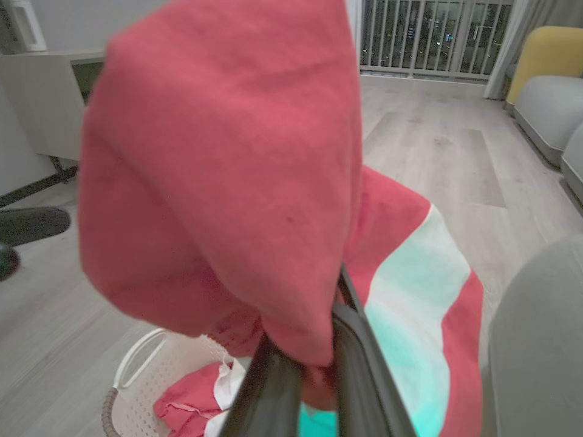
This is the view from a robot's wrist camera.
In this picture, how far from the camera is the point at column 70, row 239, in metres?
Roughly 1.075 m

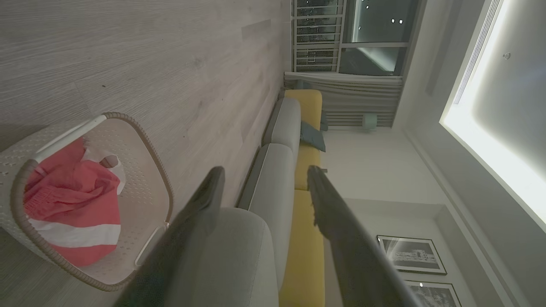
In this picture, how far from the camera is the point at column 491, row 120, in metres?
Roughly 2.557 m

